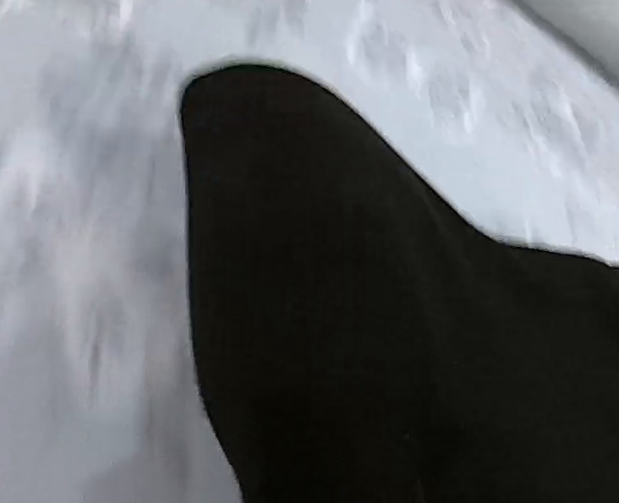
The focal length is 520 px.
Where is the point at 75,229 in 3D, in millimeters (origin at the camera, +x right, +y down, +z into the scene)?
(-93, -12, 195)

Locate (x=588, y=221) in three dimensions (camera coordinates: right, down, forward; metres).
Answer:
(0.242, -0.036, 0.413)

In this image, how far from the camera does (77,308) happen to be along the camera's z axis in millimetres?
179

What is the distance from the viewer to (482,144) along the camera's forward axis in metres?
0.379

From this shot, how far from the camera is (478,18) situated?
55.6cm

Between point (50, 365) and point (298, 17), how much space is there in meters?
0.295

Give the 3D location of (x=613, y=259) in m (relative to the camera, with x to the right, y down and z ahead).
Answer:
(0.266, -0.003, 0.404)

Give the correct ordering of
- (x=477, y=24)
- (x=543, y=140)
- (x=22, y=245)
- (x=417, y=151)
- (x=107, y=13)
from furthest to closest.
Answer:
(x=477, y=24), (x=543, y=140), (x=417, y=151), (x=107, y=13), (x=22, y=245)

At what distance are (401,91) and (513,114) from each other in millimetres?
146

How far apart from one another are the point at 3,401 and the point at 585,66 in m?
0.872

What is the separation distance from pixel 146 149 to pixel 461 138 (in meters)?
0.233

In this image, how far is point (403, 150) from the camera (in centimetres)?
31.9

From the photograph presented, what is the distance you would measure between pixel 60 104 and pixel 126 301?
109 millimetres

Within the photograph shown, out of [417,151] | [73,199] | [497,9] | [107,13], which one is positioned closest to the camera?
[73,199]

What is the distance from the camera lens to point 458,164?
345 millimetres

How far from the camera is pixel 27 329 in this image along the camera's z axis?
16.5 cm

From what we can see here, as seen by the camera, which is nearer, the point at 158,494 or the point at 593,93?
the point at 158,494

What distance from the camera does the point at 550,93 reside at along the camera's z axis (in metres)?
0.540

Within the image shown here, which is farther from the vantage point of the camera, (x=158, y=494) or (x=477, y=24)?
(x=477, y=24)

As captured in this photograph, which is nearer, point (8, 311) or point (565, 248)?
point (8, 311)

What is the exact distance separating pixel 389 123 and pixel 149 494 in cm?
26.1

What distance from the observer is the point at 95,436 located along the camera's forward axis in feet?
0.516

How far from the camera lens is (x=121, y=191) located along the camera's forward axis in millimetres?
213
